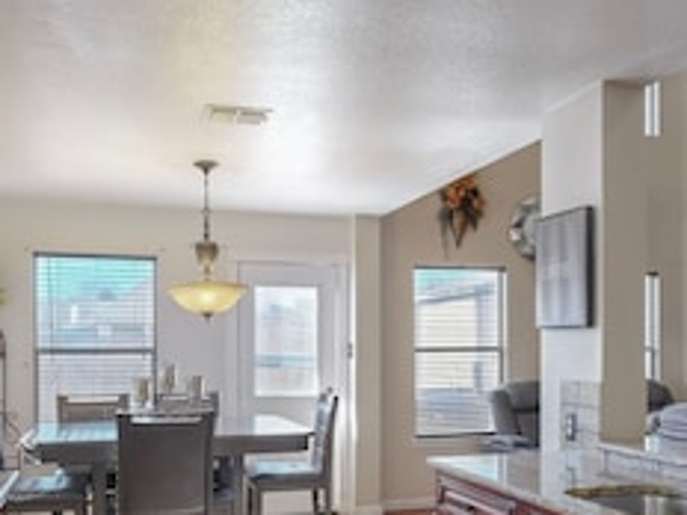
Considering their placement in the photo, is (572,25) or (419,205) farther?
(419,205)

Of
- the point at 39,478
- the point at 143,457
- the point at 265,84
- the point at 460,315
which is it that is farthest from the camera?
the point at 460,315

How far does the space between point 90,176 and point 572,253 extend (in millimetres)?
3004

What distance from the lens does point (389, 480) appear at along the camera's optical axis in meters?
6.47

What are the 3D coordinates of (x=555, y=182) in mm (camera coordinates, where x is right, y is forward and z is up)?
(904, 3483, 306)

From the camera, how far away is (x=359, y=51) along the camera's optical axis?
9.46 ft

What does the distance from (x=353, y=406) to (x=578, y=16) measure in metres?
4.17

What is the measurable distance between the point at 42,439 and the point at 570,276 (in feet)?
8.99

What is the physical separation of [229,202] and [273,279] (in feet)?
2.47

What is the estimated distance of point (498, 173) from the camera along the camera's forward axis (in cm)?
703

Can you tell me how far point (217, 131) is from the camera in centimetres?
394

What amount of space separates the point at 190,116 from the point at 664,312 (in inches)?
207

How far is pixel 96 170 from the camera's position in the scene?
4.83 meters

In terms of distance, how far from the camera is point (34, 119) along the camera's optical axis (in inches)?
150

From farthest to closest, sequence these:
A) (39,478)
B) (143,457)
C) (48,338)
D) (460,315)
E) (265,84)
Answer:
(460,315)
(48,338)
(39,478)
(143,457)
(265,84)

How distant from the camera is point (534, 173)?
7.09 meters

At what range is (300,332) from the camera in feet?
20.9

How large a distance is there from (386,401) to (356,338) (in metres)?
0.71

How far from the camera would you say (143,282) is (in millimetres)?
6101

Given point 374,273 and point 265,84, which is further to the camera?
point 374,273

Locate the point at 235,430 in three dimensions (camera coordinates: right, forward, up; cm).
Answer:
(-61, 461, -100)

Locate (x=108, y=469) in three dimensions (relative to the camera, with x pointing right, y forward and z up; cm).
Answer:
(-121, 420, -111)

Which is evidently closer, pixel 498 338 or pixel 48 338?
pixel 48 338
